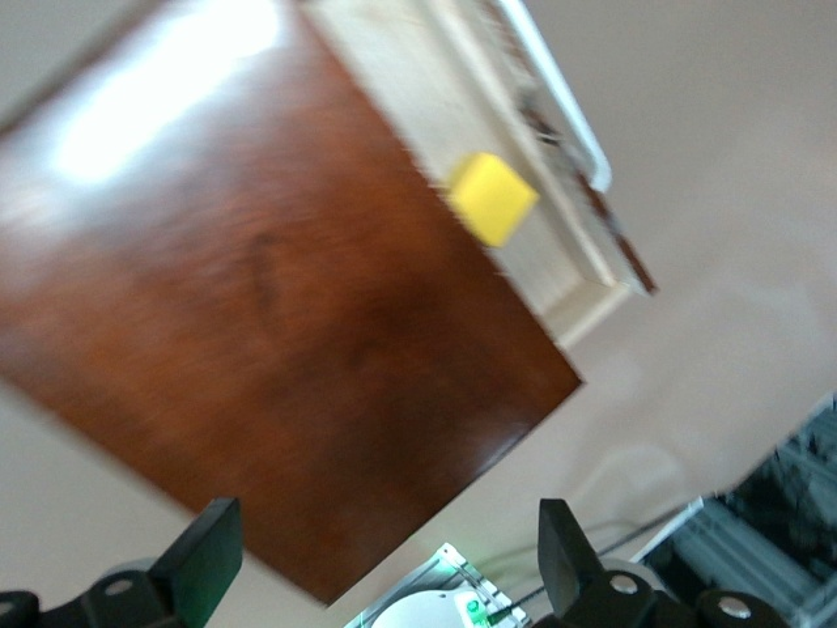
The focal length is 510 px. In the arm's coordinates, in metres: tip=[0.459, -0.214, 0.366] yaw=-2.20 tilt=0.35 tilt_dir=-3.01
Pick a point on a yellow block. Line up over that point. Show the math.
Yellow block: pixel (493, 196)
Going straight down, the gripper lands at: (340, 337)
Error right in the picture: about 0.119 m
Error up in the picture: about 0.076 m
Picture right, in the arm's axes = (cos(yaw), sin(yaw)) = (cos(-2.20), sin(-2.20)) = (-0.589, -0.808)
Picture up, in the arm's axes = (-sin(yaw), cos(yaw)) = (0.808, -0.589)
Move = error right * picture right + error up * picture up = 0.119 * (-0.589, -0.808) + 0.076 * (0.808, -0.589) = (-0.009, -0.141) m
New position = tip + move = (0.459, -0.214) + (-0.009, -0.141) = (0.450, -0.355) m
Distance to move = sqrt((-0.009)^2 + (-0.141)^2) = 0.141 m
Already lined up (within 0.02 m)? 0.141 >= 0.02, so no
